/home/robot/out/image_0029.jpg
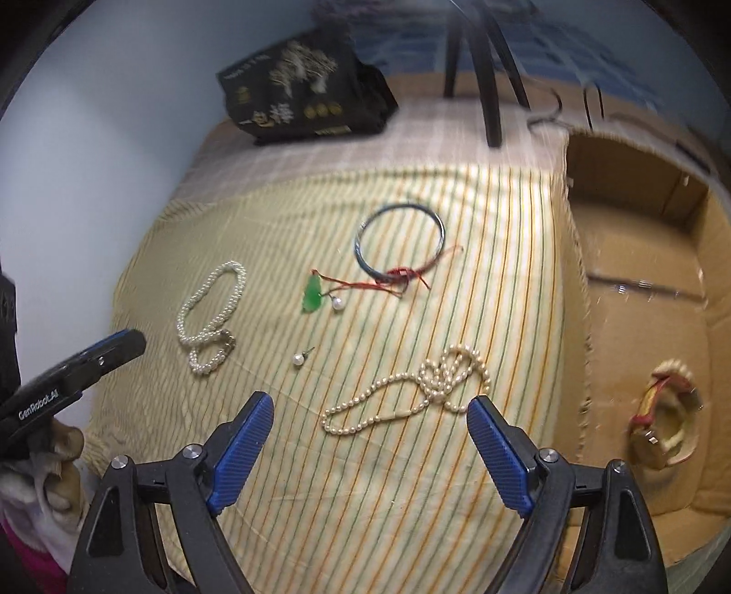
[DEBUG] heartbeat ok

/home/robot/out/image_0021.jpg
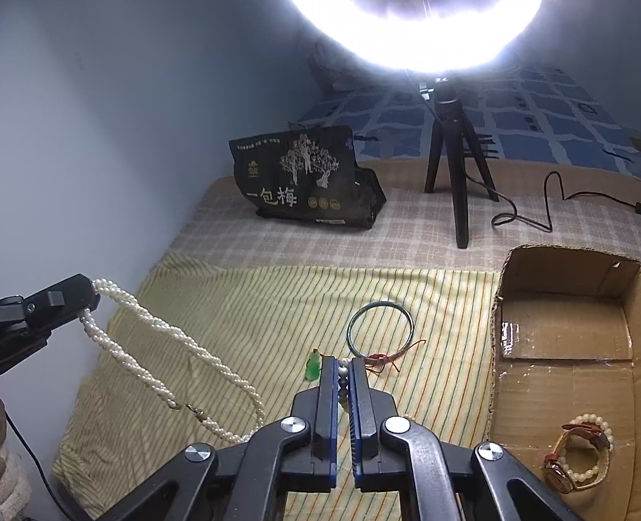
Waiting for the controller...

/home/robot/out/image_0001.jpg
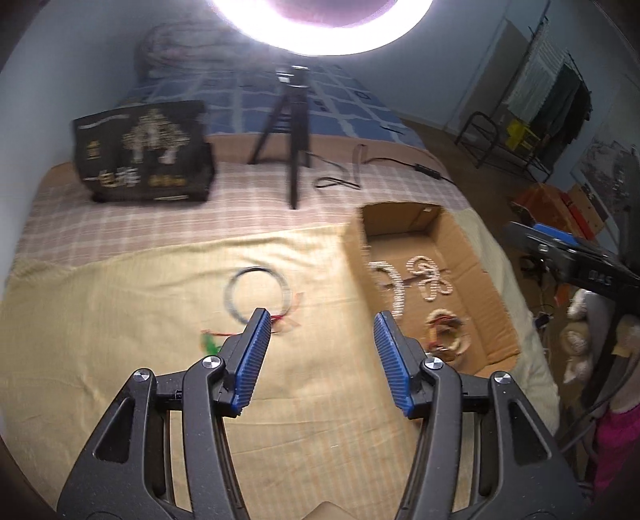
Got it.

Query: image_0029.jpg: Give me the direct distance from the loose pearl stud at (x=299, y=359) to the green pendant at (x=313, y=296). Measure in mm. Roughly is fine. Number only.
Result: 50
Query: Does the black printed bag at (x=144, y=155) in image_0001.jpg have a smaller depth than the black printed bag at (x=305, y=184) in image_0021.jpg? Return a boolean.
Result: True
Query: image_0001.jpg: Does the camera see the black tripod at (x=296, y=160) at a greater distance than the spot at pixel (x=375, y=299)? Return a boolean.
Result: True
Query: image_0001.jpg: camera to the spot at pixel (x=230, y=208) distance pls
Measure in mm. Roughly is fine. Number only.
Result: 332
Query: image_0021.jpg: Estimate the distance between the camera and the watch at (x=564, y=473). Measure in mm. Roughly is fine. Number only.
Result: 126
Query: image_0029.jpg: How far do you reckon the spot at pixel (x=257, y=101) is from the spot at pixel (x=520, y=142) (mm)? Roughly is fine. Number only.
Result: 332
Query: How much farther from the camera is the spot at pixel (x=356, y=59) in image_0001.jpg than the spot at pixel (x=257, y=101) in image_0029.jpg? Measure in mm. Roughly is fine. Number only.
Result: 964
